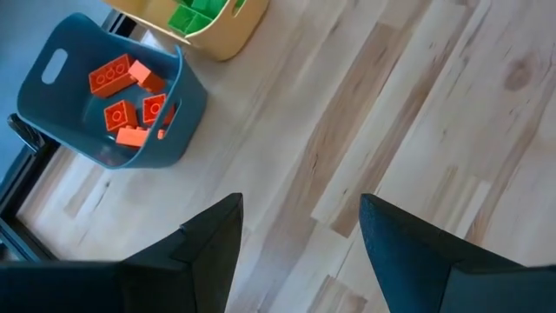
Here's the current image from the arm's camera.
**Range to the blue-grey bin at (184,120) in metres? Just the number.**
0.321

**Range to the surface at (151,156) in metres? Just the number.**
0.291

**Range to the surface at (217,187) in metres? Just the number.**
0.330

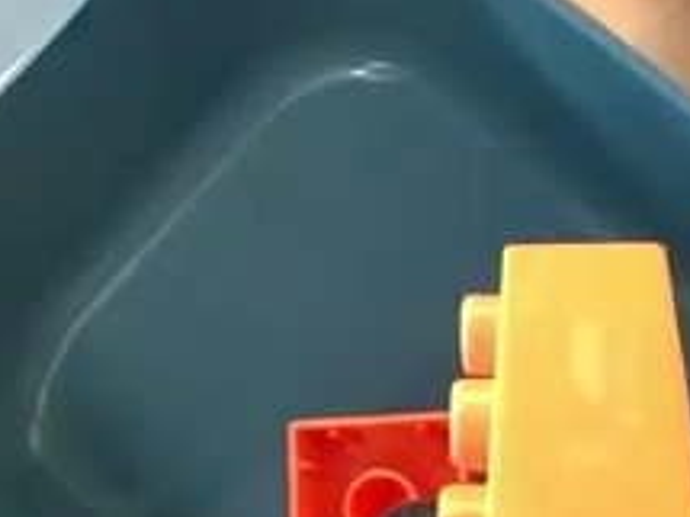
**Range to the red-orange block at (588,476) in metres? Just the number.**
0.088

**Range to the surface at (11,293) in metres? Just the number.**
0.215

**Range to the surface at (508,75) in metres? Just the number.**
0.203

